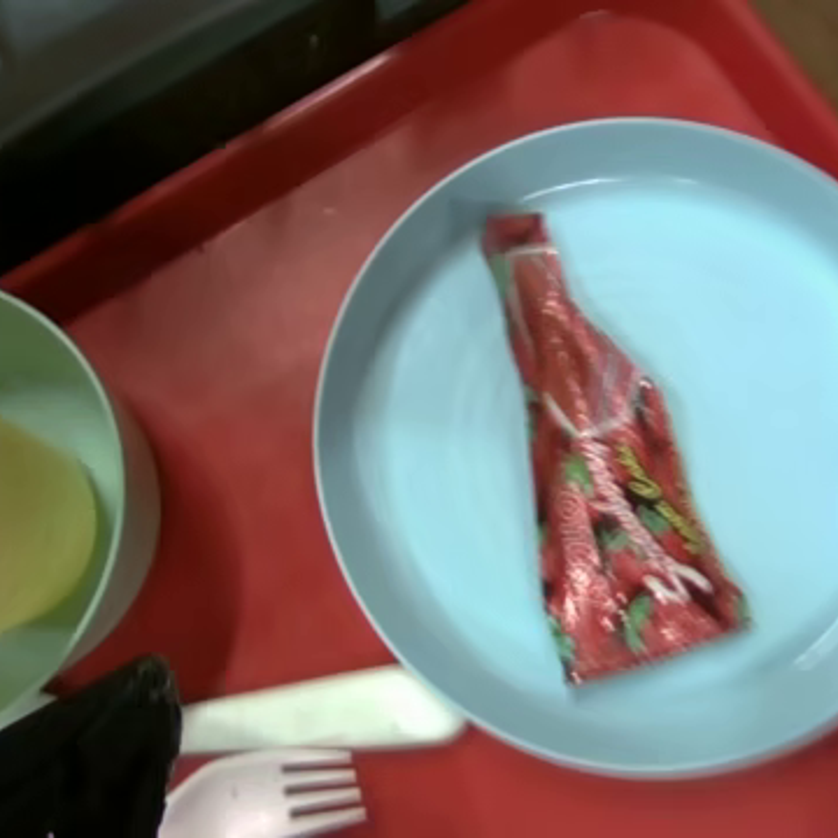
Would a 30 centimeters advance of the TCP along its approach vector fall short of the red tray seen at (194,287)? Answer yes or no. no
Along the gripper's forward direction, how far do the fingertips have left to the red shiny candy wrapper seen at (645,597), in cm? 9.9
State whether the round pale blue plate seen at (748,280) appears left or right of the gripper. right
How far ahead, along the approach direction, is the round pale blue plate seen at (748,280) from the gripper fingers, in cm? 15.8
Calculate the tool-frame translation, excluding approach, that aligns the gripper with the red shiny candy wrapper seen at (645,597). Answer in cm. 3.5 to the right / 6.2 down
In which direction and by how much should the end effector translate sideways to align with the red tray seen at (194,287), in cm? 10.3 to the left
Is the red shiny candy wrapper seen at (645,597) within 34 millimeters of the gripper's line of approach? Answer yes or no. no
